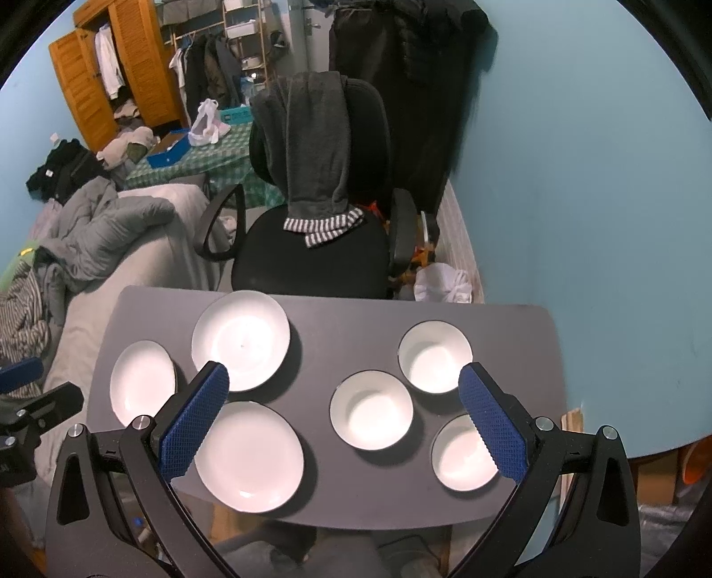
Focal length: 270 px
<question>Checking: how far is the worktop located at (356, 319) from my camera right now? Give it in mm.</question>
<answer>455 millimetres</answer>
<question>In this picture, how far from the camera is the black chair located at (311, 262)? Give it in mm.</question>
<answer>792 millimetres</answer>
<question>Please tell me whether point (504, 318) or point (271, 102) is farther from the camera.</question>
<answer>point (271, 102)</answer>
